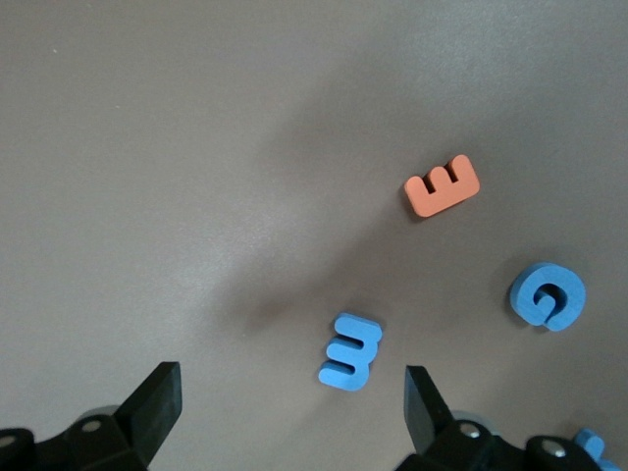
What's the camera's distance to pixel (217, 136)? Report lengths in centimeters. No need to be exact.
19
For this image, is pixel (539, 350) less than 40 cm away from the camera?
Yep
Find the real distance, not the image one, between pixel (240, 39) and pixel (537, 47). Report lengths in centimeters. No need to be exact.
14
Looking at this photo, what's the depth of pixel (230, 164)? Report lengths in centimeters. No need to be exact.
19
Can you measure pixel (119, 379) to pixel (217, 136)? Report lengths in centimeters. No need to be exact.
14
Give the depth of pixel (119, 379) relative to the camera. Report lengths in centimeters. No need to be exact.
20
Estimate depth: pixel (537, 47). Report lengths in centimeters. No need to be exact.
18
